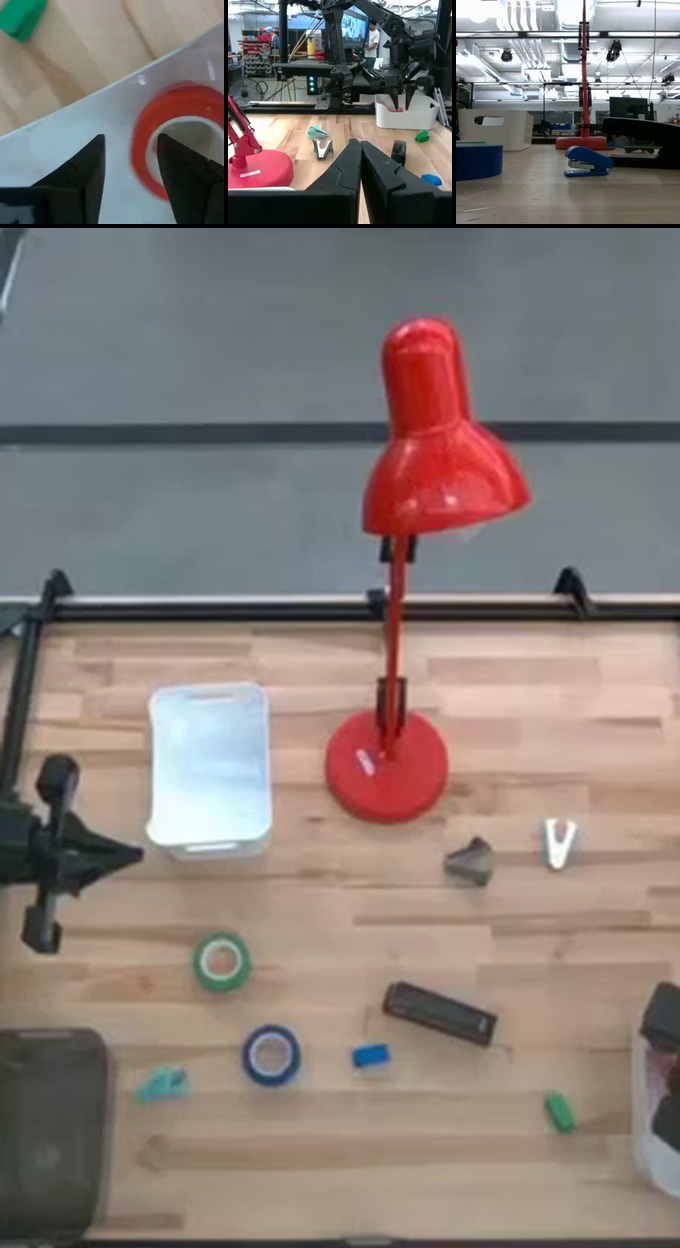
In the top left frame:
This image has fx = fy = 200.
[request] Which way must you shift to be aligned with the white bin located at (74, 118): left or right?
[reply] left
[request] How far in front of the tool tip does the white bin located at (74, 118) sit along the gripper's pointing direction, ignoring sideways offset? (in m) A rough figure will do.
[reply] 0.06
